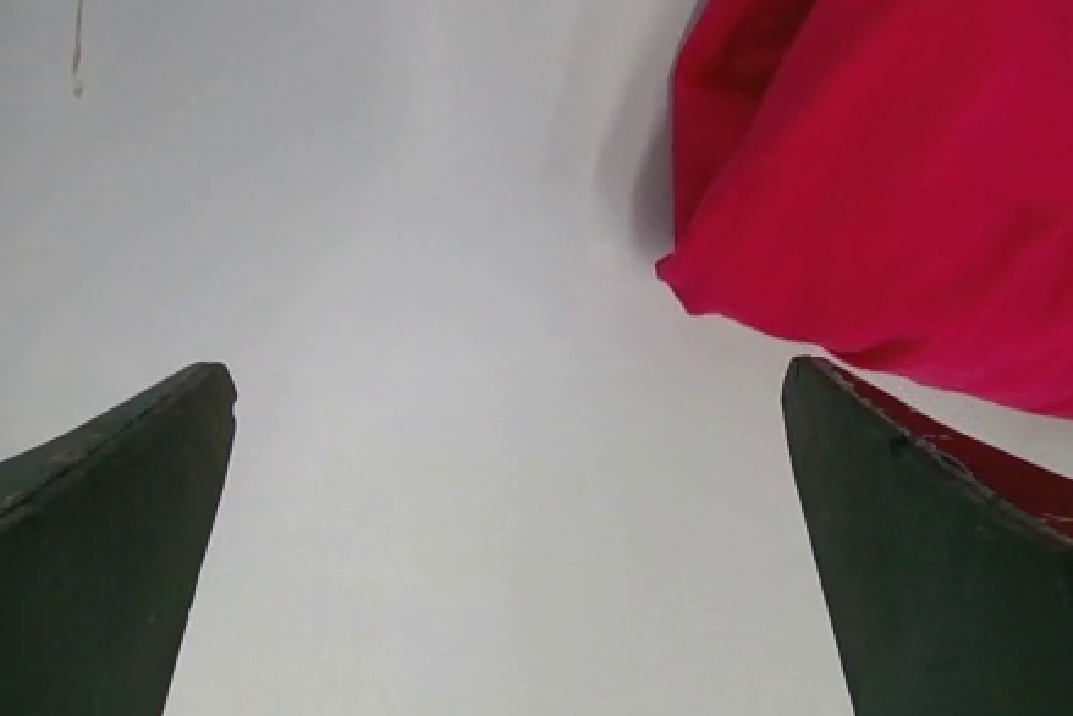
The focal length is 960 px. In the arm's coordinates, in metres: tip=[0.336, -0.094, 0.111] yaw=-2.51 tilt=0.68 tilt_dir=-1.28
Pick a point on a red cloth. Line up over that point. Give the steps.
Red cloth: pixel (983, 94)
Spot straight below the gripper: (404, 243)
Offset right in the picture ~ 0.130 m
Offset up in the picture ~ 0.037 m
Picture right, in the arm's axes = (cos(yaw), sin(yaw)) = (cos(-2.51), sin(-2.51)) = (-0.807, -0.590)
Picture up, in the arm's axes = (-sin(yaw), cos(yaw)) = (0.590, -0.807)
Move = offset right * picture right + offset up * picture up = 0.130 * (-0.807, -0.590) + 0.037 * (0.590, -0.807) = (-0.083, -0.107) m
New position = tip + move = (0.336, -0.094) + (-0.083, -0.107) = (0.253, -0.201) m
Distance to move = sqrt((-0.083)**2 + (-0.107)**2) = 0.135 m
Already lined up (within 0.02 m)? 0.135 >= 0.02, so no
